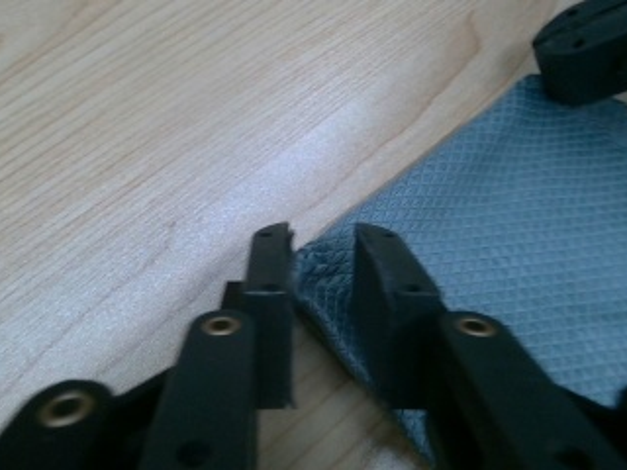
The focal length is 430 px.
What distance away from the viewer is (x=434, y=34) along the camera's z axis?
0.507ft

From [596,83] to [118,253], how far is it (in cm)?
14.4

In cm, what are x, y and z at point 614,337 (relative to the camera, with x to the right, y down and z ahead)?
(6.7, 2.3, 10.1)

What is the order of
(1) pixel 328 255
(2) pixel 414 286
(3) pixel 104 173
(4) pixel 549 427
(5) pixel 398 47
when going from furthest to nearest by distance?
(5) pixel 398 47, (3) pixel 104 173, (1) pixel 328 255, (2) pixel 414 286, (4) pixel 549 427

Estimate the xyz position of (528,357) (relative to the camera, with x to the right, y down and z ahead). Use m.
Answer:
(0.031, 0.018, 0.063)

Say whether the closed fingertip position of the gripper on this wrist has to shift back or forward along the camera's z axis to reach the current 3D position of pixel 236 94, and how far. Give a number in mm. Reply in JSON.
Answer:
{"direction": "forward", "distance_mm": 21}

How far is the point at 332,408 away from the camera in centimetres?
10.4

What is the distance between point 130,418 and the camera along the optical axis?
62mm

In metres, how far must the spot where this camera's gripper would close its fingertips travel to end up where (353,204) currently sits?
0.022

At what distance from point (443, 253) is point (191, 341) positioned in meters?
0.065

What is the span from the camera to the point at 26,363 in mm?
98

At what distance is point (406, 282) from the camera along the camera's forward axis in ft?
0.245

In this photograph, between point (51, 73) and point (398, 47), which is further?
point (398, 47)

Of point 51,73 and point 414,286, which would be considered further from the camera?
point 51,73

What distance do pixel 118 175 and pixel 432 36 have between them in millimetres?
117

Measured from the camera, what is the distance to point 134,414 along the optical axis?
0.062 metres

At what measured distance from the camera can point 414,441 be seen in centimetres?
9.9

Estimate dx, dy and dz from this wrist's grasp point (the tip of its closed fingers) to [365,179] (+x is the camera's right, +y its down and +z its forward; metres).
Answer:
(0.015, -0.024, 0.015)

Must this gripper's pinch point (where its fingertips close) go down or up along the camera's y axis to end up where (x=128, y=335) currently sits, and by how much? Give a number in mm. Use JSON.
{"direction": "down", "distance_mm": 18}

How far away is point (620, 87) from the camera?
0.418 feet

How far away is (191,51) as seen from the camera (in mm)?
139

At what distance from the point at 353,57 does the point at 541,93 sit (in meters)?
0.059

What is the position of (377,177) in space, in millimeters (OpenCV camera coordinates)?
(19, -17, 130)

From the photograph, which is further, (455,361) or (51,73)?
(51,73)

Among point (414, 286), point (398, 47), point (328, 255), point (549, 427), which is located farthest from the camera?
point (398, 47)

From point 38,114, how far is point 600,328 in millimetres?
161

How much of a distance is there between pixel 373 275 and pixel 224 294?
29 millimetres
